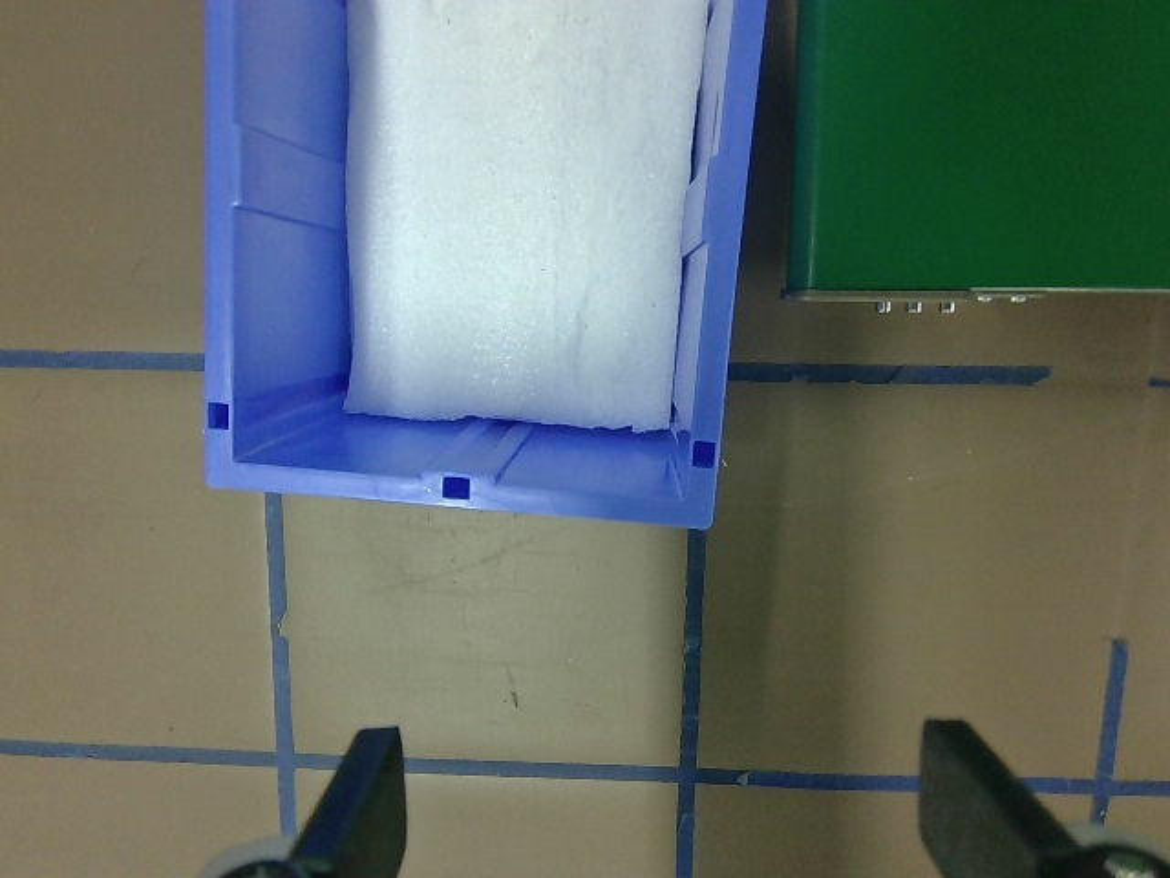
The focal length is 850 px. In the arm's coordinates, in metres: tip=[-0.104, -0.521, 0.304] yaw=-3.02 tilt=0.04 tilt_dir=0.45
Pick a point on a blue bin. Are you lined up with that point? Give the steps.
Blue bin: pixel (282, 434)
Spot straight below the gripper: (636, 474)
Gap right in the picture ~ -0.154 m
Gap up in the picture ~ 0.038 m
Picture right, in the arm's axes = (cos(yaw), sin(yaw)) = (cos(-3.02), sin(-3.02)) = (-0.993, -0.121)
Picture up, in the arm's axes = (-sin(yaw), cos(yaw)) = (0.121, -0.993)
Move = gap right * picture right + gap up * picture up = -0.154 * (-0.993, -0.121) + 0.038 * (0.121, -0.993) = (0.158, -0.019) m
New position = tip + move = (-0.104, -0.521) + (0.158, -0.019) = (0.054, -0.540) m
Distance to move = sqrt(0.158**2 + (-0.019)**2) = 0.159 m
Lined up (within 0.02 m)? 0.159 >= 0.02, so no
